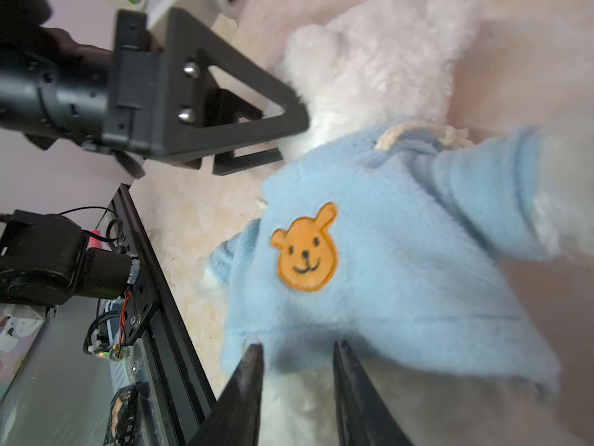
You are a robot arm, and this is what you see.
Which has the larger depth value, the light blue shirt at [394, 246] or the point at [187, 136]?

the point at [187, 136]

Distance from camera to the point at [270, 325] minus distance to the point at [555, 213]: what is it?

~41 millimetres

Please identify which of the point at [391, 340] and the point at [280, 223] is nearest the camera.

the point at [391, 340]

